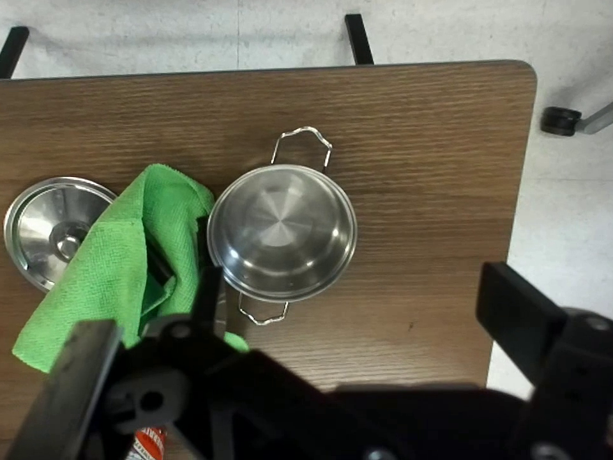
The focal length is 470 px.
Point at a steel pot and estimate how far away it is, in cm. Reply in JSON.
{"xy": [281, 232], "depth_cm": 33.1}
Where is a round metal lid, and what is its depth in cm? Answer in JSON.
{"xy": [52, 230], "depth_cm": 33.5}
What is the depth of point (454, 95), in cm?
30.6
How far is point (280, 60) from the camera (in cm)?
89.4
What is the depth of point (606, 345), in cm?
10.8
